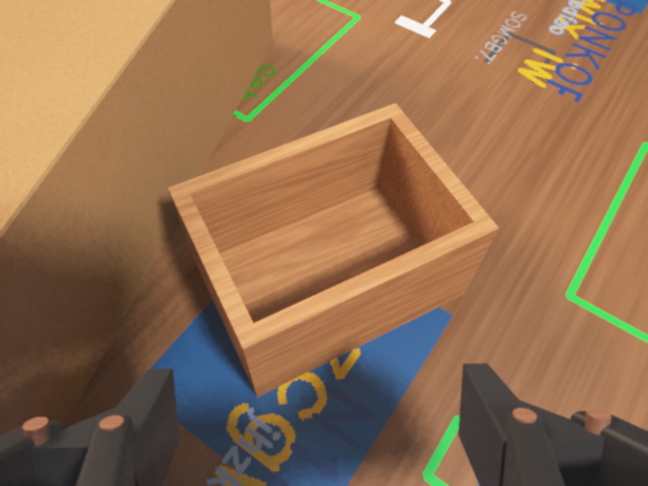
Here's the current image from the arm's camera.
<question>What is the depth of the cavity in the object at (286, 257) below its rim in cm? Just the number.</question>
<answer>4</answer>
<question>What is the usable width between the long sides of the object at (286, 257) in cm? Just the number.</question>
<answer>6</answer>
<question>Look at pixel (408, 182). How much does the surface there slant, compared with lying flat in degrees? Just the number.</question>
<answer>90</answer>
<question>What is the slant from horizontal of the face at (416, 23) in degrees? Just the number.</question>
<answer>0</answer>
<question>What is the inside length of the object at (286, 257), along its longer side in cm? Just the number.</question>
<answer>9</answer>
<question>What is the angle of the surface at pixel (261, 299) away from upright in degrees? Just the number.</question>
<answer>90</answer>
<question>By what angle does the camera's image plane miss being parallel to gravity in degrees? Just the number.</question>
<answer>58</answer>
